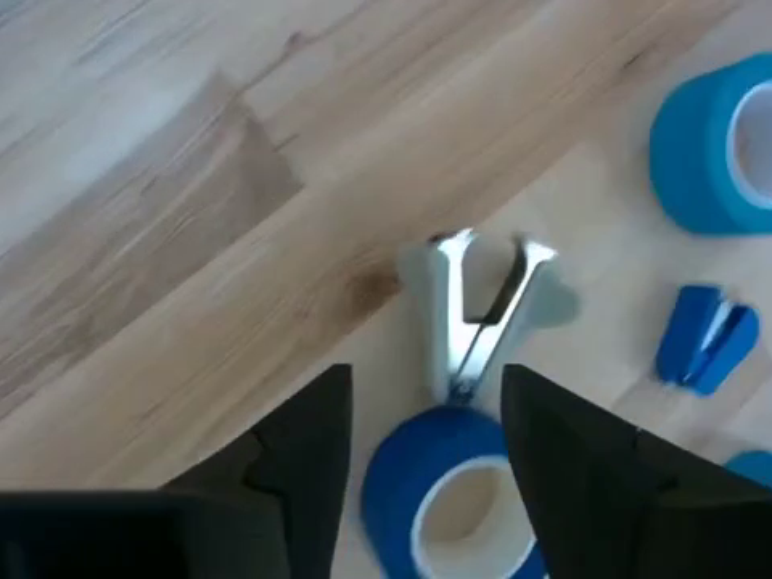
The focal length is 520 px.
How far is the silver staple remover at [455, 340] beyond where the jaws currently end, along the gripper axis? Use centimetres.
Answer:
Roughly 4.7 cm.
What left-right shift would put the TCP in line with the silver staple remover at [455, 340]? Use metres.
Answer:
Close to 0.012 m to the right.
